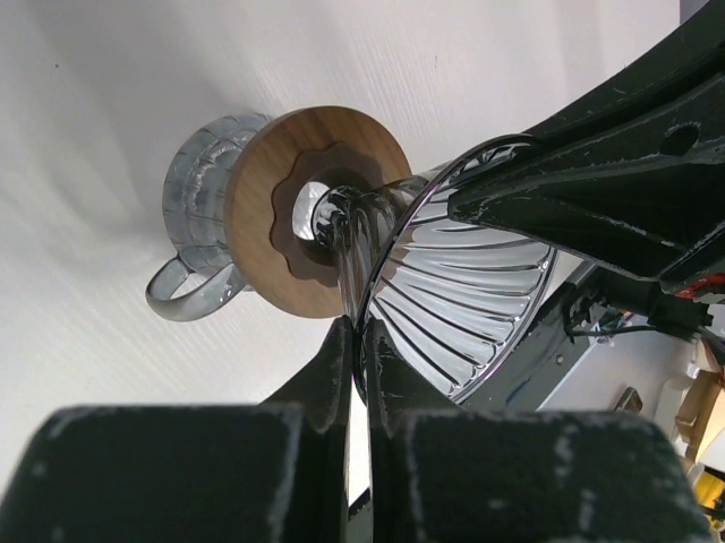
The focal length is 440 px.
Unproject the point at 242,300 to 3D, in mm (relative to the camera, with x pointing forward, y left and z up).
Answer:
(305, 85, -17)

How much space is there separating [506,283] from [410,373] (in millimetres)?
116

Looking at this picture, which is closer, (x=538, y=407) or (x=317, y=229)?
(x=317, y=229)

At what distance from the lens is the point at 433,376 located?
187mm

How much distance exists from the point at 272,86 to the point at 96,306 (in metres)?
0.171

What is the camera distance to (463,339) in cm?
19.5

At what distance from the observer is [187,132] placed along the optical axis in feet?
0.851

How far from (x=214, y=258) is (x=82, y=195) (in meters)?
0.078

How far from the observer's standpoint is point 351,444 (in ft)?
0.282

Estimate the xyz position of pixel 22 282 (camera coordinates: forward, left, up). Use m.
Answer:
(0.231, 0.181, -0.004)

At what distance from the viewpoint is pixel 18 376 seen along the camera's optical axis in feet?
0.786

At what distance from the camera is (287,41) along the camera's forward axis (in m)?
0.279

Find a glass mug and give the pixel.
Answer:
[195,187]

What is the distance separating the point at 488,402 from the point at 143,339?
377 mm

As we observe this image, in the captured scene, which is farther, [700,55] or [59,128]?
[59,128]

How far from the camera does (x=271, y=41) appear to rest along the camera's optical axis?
27.4 centimetres

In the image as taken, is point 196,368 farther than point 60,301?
Yes

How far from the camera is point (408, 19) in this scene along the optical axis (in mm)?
326
